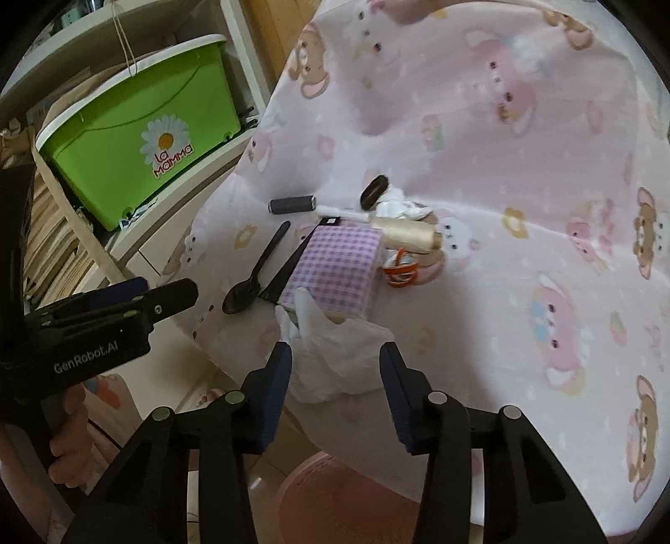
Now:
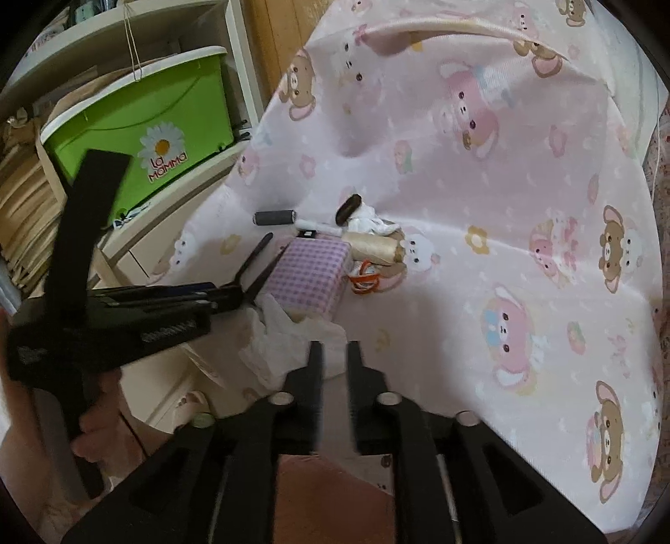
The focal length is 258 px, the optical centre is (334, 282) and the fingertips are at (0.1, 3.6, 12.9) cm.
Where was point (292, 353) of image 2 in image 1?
[328, 362]
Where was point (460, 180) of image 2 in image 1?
[497, 157]
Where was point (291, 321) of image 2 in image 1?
[331, 322]
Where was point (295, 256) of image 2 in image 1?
[320, 248]
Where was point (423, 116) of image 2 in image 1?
[452, 88]
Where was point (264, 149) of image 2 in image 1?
[276, 131]
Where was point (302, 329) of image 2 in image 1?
[342, 332]
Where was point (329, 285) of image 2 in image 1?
[364, 279]
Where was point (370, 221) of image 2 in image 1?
[401, 205]
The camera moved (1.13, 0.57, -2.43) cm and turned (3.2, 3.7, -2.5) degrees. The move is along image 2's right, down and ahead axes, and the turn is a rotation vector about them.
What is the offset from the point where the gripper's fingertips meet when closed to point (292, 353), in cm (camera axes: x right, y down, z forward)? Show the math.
In image 1: (328, 362)
Lens distortion: small
Corrected for the turn = (328, 362) rotated by (-3.2, -3.7, 2.5) degrees = (307, 378)
Disparity in y = 378 - 353 = 25 px
Pixels from centre = 378 - 282 = 96 px
Depth = (focal length * move down - pixels from centre * move ahead) / disparity = (258 * 0.57 - 96 * (-2.43)) / 25 = (147.06 - (-233.28)) / 25 = 380.34 / 25 = 15.2 cm
Right of the camera ~ -2.6 cm
Down from the camera ~ 4.3 cm
Offset = (right, down, depth) - fingertips = (-2.6, 4.3, 15.2) - (0.1, 3.6, 12.9) = (-2.7, 0.7, 2.3) cm
Between the fingers? no
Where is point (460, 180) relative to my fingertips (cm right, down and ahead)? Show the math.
In image 1: (497, 157)
Lens distortion: too large to triangulate
Depth ~ 19.6 cm
Right of the camera ~ 11.2 cm
Down from the camera ~ -9.1 cm
Offset = (right, down, depth) - fingertips = (11.2, -9.1, 19.6) - (0.1, 3.6, 12.9) = (11.1, -12.7, 6.7) cm
Between the fingers? no
